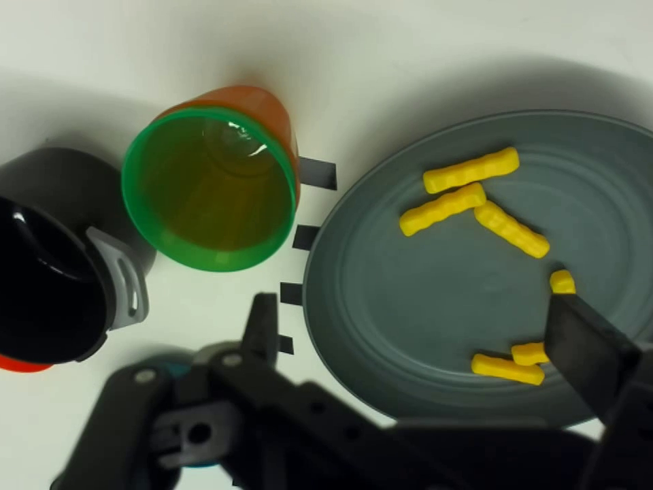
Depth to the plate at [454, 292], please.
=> around 0.345 metres
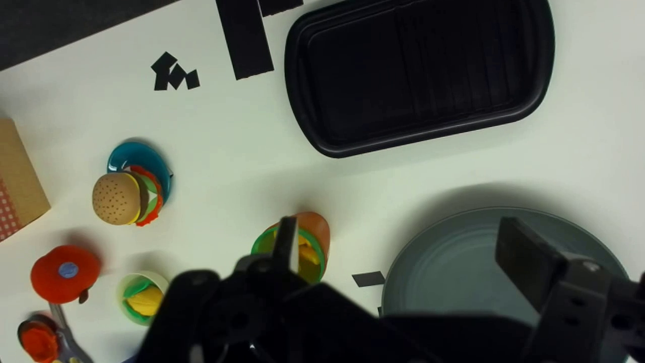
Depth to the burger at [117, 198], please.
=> around 0.438 metres
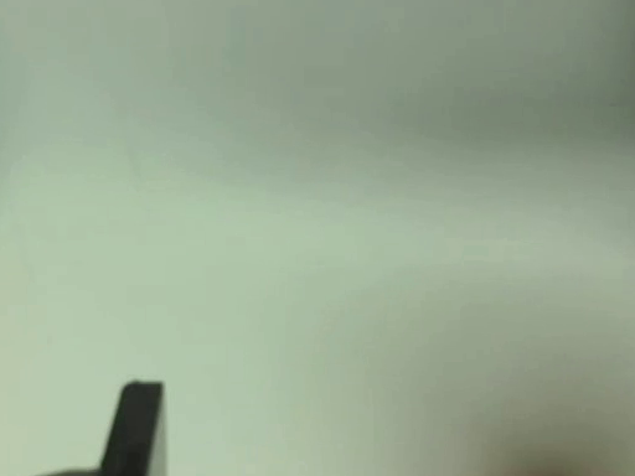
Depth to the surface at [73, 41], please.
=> around 0.247 metres
